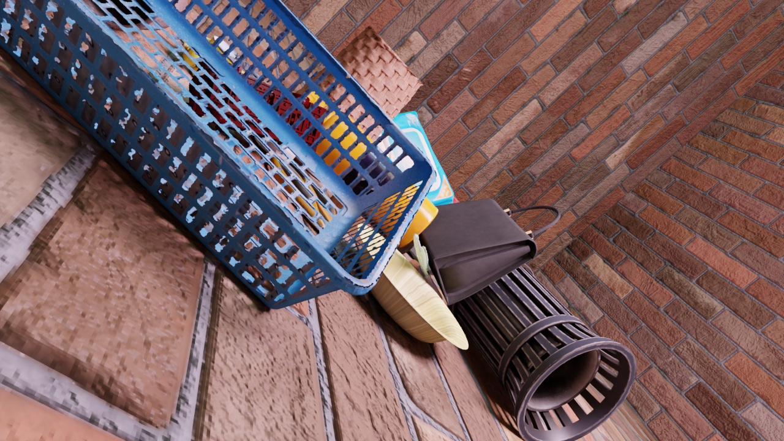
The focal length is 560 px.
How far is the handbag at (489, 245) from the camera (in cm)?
80.0
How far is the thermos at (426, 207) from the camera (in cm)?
76.1
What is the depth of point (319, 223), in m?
0.62
